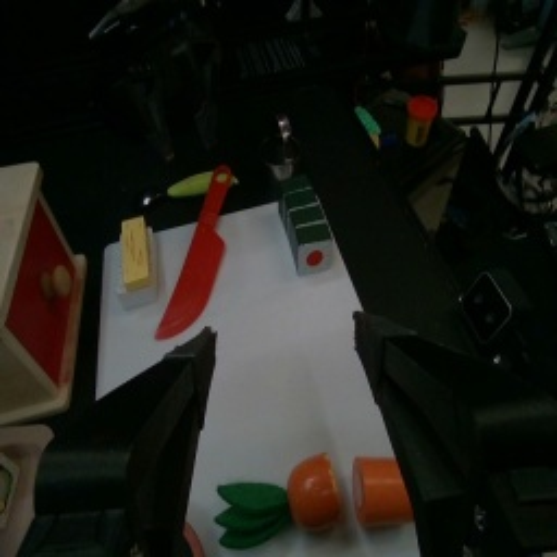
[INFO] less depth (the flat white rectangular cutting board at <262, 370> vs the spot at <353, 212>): the flat white rectangular cutting board at <262, 370>
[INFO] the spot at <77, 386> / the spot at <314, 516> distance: 24 cm
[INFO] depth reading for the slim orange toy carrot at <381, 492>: 24 cm
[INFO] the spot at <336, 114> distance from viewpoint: 54 cm
